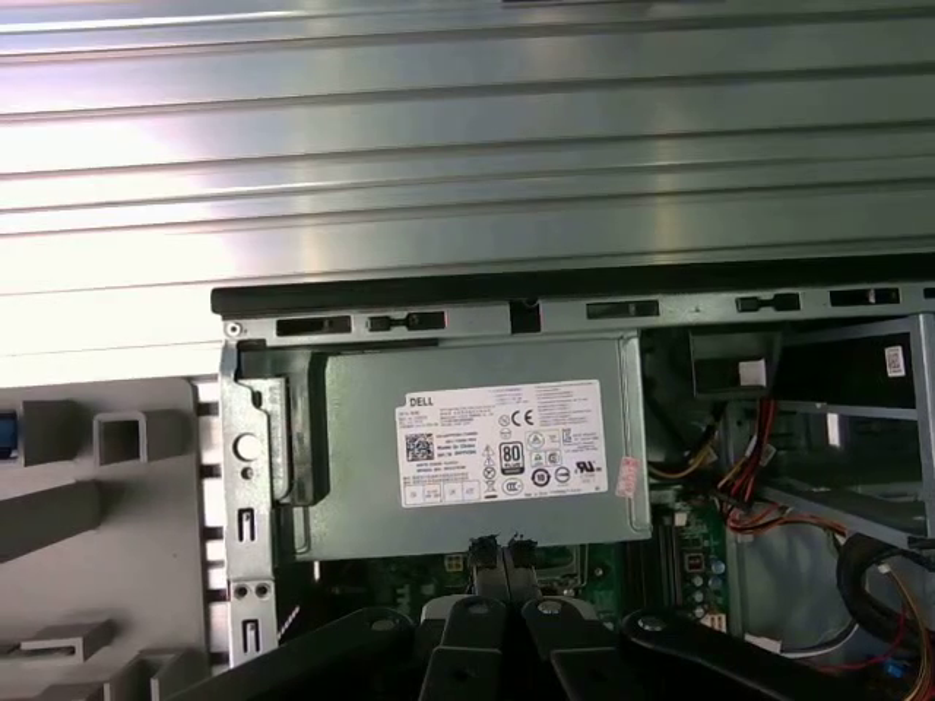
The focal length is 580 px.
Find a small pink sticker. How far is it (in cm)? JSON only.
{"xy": [630, 475], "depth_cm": 21.6}
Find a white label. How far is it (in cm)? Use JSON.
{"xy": [503, 443], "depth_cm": 21.5}
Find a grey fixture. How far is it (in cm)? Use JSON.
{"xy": [101, 489], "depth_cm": 35.9}
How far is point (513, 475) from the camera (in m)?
0.215
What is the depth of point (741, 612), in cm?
36.2
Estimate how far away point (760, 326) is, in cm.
21.7
